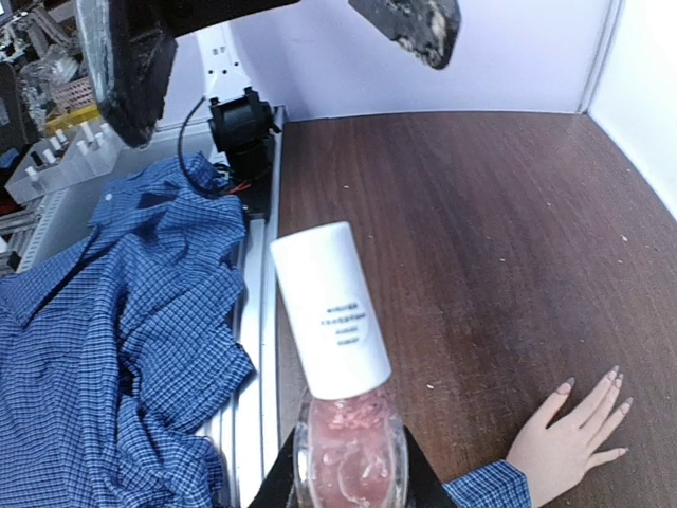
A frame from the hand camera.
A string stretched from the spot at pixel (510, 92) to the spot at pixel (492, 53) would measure eleven centimetres.
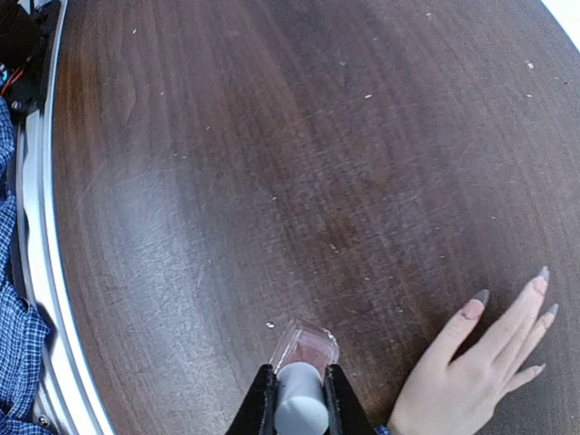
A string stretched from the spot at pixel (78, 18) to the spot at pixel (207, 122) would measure twenty-six centimetres.
